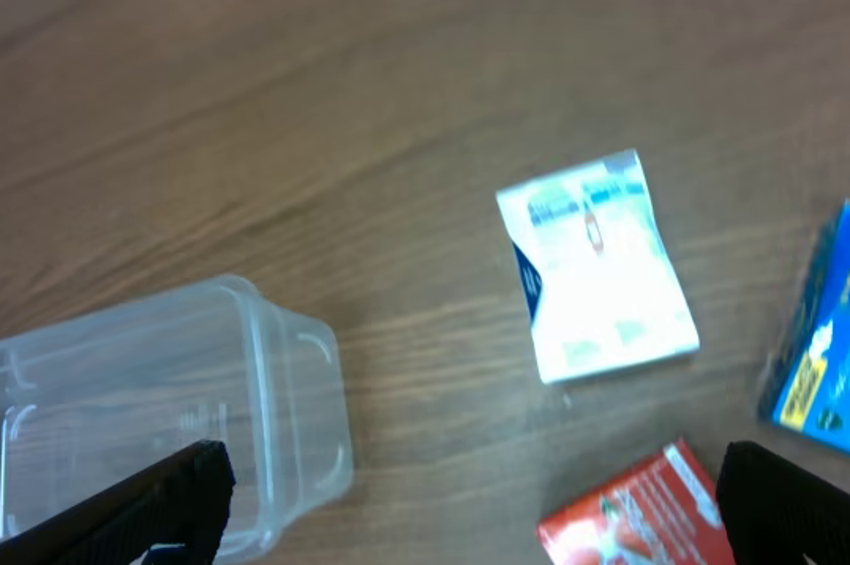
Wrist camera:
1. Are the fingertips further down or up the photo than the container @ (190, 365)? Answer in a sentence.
In the photo, the fingertips appear further down.
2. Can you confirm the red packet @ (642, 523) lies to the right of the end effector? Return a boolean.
True
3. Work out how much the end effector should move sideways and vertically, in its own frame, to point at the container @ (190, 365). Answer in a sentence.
The sideways and vertical offset from the gripper's axis to the container @ (190, 365) is 0.202m left and 0.136m down.
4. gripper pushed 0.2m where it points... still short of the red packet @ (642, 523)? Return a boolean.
False
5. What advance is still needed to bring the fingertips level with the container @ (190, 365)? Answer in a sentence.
Ignoring sideways offset, the container @ (190, 365) is ahead of the fingertips along the gripper's pointing direction by 0.236m.
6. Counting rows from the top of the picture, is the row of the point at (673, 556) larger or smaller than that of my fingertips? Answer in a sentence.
The row number is larger for the point at (673, 556).
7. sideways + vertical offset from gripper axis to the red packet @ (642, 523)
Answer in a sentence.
Aligning the claw with the red packet @ (642, 523) in the gripper frame takes 0.083m right and 0.136m down.
